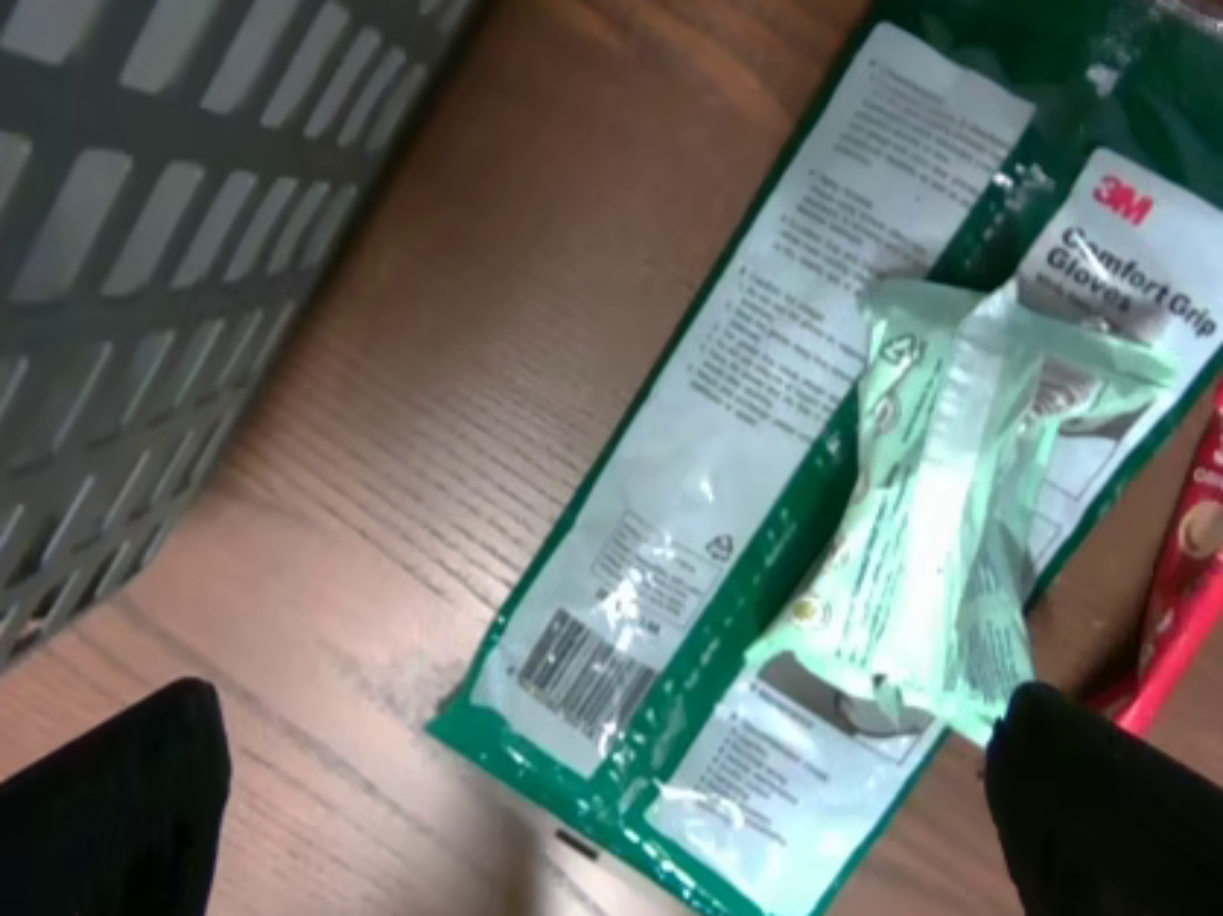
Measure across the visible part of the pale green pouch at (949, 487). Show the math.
Physical size: about 12.9 cm
Opposite edges: (844, 714), (1032, 312)
Size in pixels = sqrt((1032 - 844)^2 + (714 - 312)^2) = 444 px
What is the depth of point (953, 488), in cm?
23.3
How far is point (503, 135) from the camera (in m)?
0.295
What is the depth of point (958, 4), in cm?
26.5
